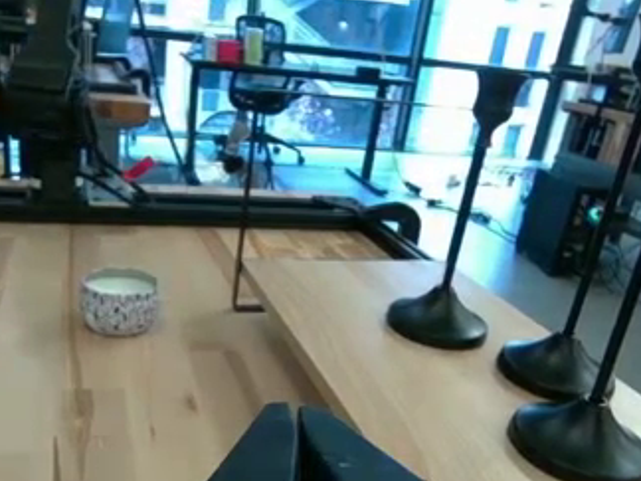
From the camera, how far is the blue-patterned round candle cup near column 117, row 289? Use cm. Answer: approximately 50.2 cm
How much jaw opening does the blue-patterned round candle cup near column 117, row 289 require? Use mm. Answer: approximately 55 mm
